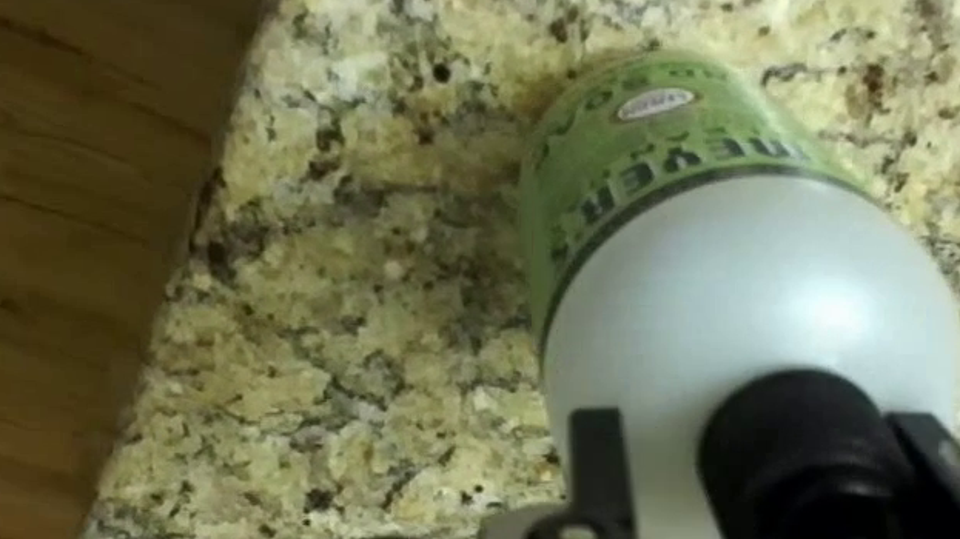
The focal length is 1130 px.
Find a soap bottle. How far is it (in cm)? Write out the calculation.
Location: (723, 267)
Endpoints: (546, 398), (862, 188)
Size in the image = √((862 - 546)² + (398 - 188)²) = 379 px
Physical size ≈ 6.4 cm
Depth = focal length × physical size / size in the image = 1130 × 6.4 / 379 = 19.1 cm
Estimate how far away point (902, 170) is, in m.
0.285
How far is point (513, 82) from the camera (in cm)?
27.0
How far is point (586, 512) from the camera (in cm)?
13.0
